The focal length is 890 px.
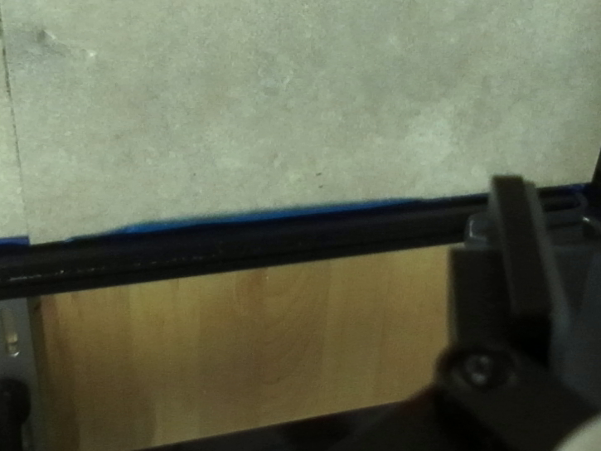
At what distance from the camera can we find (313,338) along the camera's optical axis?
1.709 feet

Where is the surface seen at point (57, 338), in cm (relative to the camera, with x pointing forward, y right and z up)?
(47.3, -12.2, -5.7)

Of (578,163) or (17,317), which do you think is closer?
(17,317)

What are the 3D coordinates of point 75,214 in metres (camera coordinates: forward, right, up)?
(0.431, -0.103, 0.006)

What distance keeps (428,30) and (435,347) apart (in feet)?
0.709

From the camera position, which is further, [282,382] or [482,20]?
[282,382]

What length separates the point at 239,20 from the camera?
1.293ft

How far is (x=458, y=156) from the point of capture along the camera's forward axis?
0.469 meters

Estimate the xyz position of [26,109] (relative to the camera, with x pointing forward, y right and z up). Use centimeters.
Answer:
(39.6, -11.6, 5.0)

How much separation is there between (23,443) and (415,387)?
0.231m

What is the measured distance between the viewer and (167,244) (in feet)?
1.446

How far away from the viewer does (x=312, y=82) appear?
421 millimetres

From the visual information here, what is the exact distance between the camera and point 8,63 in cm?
38.1

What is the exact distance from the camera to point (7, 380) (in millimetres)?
470

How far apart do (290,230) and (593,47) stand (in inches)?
7.34

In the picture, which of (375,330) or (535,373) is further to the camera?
(375,330)

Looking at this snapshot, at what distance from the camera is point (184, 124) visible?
0.418 m

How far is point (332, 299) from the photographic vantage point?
0.508 metres

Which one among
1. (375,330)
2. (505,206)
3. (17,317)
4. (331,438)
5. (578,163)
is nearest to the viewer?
(505,206)

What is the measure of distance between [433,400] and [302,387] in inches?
17.37

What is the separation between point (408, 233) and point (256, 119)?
0.343 ft

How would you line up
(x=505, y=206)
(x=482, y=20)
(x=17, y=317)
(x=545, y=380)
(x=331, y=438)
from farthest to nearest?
(x=331, y=438), (x=17, y=317), (x=482, y=20), (x=505, y=206), (x=545, y=380)

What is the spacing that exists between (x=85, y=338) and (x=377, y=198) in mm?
167
